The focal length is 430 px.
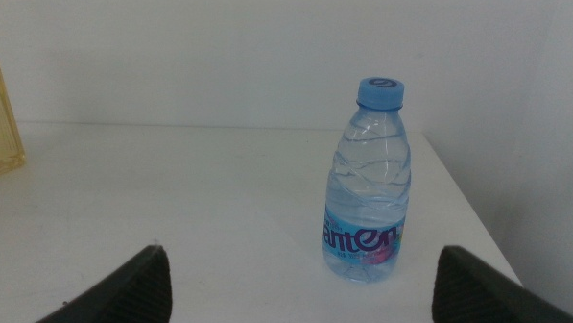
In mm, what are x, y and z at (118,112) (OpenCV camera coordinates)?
(-253, -73, 652)

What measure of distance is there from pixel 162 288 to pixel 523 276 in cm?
66.9

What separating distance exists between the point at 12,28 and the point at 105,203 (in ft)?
1.043

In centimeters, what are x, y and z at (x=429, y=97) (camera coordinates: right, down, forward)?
(20.9, -9.4, 64.2)

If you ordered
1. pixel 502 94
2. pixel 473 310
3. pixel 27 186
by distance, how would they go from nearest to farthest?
pixel 473 310
pixel 27 186
pixel 502 94

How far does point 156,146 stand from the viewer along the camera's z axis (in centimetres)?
58.2

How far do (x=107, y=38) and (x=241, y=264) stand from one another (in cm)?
39.3

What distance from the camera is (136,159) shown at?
54.9 centimetres

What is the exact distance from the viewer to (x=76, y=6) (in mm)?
575

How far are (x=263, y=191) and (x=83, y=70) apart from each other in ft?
1.099

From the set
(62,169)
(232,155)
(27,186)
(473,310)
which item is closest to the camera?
(473,310)

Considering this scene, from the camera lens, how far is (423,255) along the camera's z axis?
414 millimetres

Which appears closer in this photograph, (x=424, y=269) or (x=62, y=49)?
(x=424, y=269)

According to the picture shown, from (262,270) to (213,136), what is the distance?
0.286 meters

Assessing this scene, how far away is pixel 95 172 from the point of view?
513mm

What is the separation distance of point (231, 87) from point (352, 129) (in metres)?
0.342

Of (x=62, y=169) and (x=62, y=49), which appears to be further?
(x=62, y=49)

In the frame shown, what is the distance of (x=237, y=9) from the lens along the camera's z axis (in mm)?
578

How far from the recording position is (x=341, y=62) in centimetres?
61.4

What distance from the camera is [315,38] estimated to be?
59.7 cm

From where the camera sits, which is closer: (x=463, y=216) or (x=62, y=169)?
(x=463, y=216)

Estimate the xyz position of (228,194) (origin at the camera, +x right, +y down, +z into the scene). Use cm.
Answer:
(-6.5, 3.7, 48.6)

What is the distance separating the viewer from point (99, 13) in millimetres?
580
